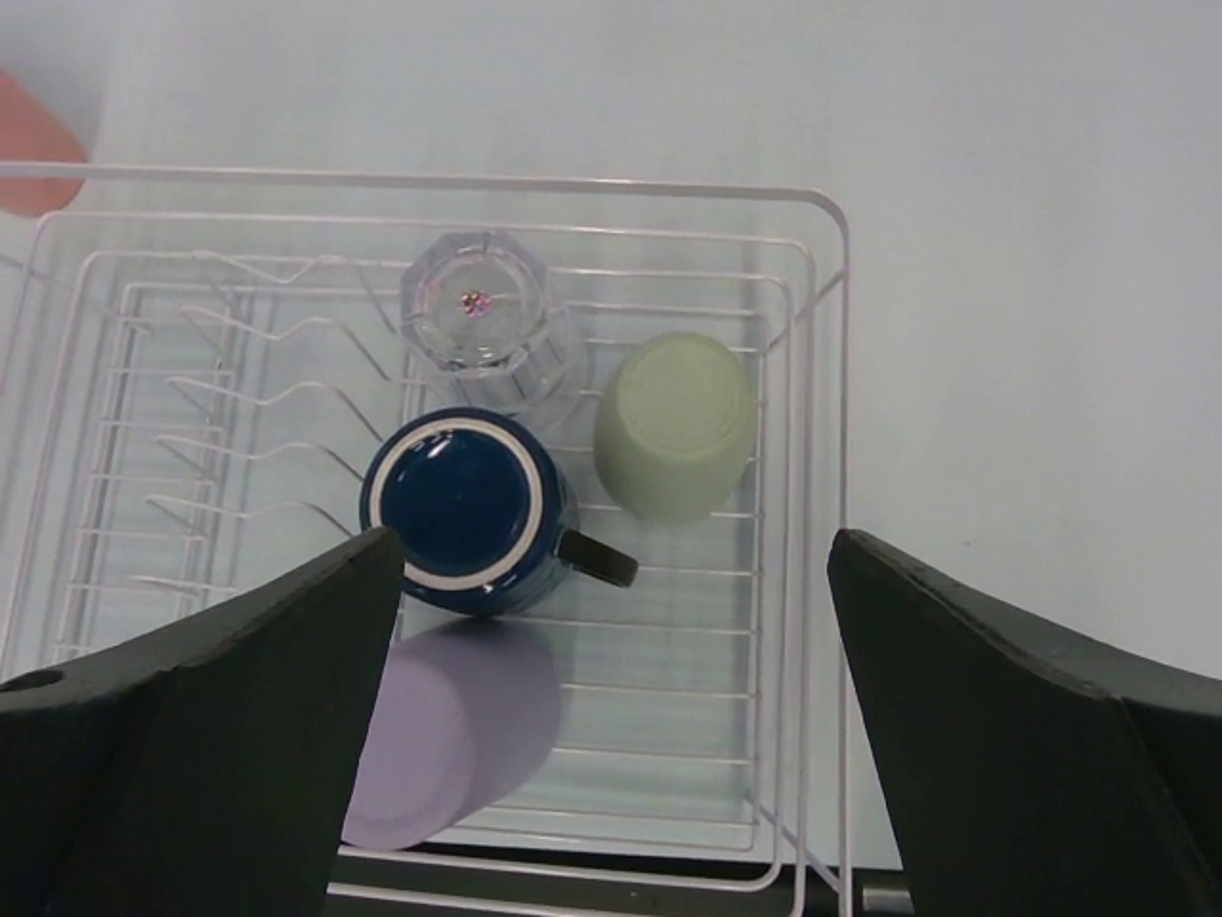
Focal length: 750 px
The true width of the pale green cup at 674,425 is 6.8 centimeters.
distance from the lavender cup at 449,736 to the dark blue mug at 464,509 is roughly 9.4 centimeters
